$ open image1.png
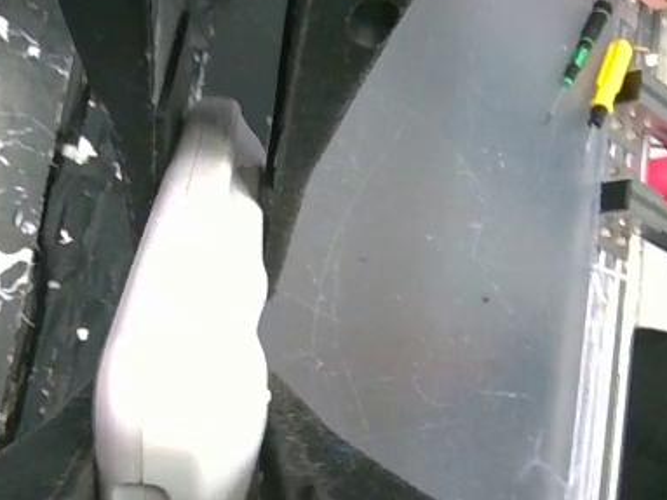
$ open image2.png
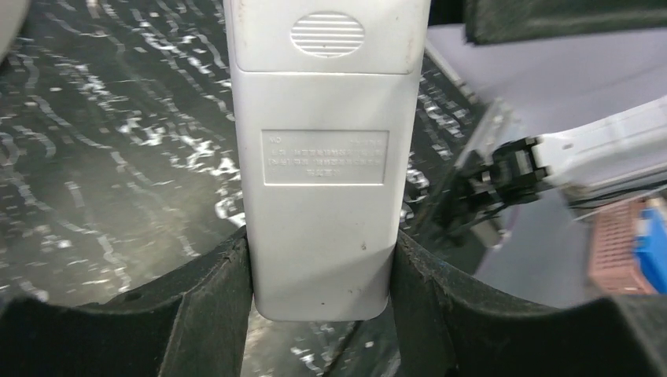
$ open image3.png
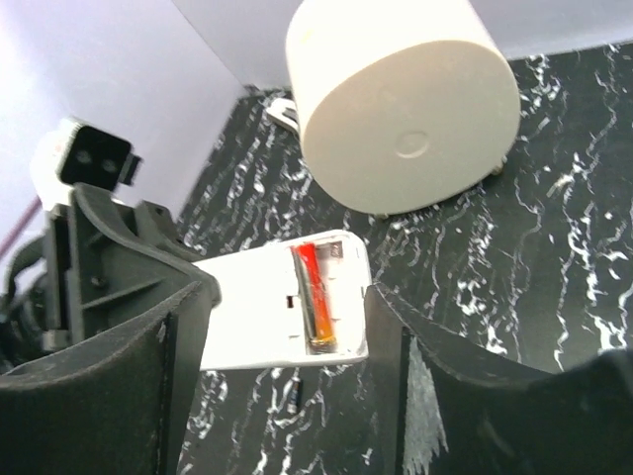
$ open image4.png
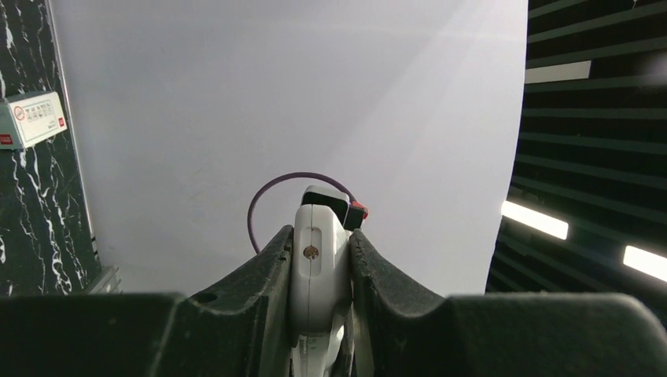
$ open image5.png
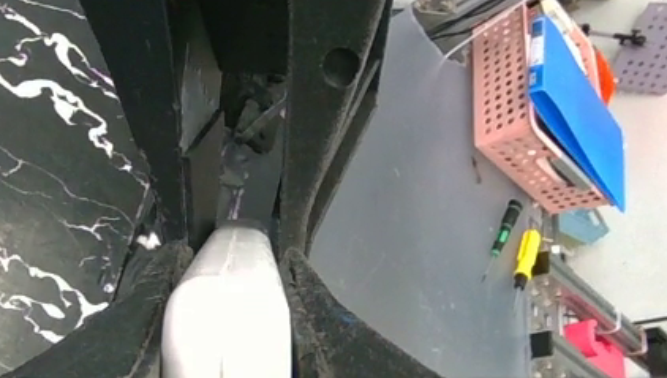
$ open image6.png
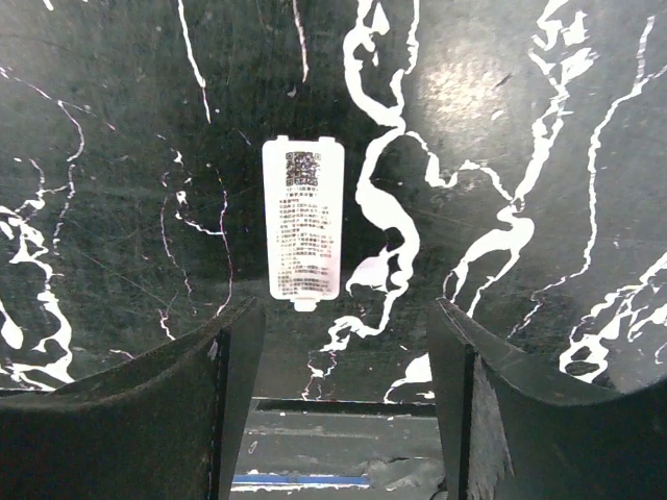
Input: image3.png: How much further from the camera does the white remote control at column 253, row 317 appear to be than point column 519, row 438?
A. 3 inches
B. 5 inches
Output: B. 5 inches
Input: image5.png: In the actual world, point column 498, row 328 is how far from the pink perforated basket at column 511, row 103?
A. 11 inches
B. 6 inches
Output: A. 11 inches
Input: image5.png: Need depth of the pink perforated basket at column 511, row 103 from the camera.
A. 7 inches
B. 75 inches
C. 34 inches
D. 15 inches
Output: C. 34 inches
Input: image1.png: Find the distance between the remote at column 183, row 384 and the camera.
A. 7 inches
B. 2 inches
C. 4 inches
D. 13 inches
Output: C. 4 inches
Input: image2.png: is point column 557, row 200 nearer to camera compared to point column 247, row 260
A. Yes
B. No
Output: B. No
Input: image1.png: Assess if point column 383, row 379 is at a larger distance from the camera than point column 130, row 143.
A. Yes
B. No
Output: A. Yes
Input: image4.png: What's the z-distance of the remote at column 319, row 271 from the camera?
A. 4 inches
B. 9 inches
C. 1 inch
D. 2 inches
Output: A. 4 inches
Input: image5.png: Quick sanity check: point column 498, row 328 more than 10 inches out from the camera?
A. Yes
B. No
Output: A. Yes
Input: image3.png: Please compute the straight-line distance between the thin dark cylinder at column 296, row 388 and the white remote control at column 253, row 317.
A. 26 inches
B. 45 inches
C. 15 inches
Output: C. 15 inches
